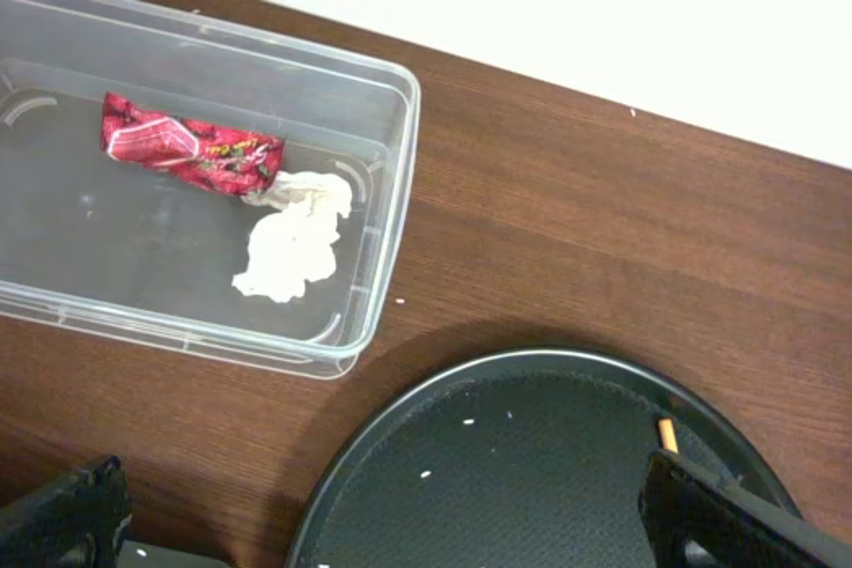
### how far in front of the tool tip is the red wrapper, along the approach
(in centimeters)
About 31.3cm, forward only.

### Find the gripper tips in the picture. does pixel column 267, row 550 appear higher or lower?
In the picture, pixel column 267, row 550 appears lower than the gripper tips.

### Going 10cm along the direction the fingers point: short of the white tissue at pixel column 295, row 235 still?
yes

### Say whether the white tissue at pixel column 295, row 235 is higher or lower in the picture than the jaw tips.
The white tissue at pixel column 295, row 235 is higher in the picture.

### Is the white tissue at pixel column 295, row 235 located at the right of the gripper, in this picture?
no

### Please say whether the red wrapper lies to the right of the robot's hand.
no

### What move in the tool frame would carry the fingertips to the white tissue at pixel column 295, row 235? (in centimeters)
Move the gripper 6.5cm left, 5.1cm down and 27.2cm forward.

